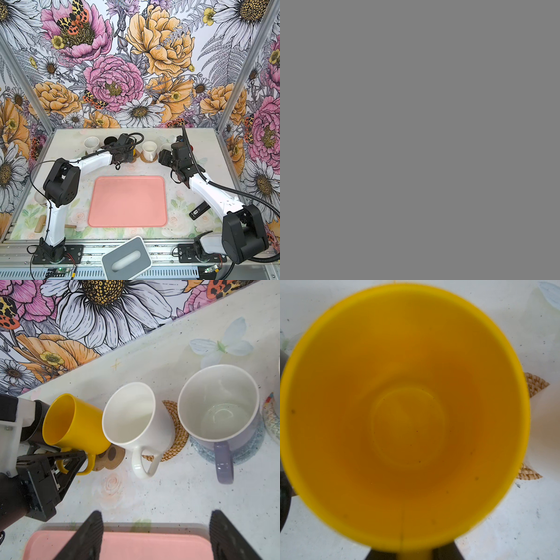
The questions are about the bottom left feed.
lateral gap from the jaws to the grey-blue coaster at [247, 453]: 13 centimetres right
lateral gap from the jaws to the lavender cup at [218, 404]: 10 centimetres right
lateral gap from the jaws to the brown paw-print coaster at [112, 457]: 8 centimetres left
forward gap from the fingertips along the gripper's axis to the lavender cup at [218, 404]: 19 centimetres
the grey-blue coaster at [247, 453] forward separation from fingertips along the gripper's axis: 13 centimetres
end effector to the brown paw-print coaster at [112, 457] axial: 21 centimetres
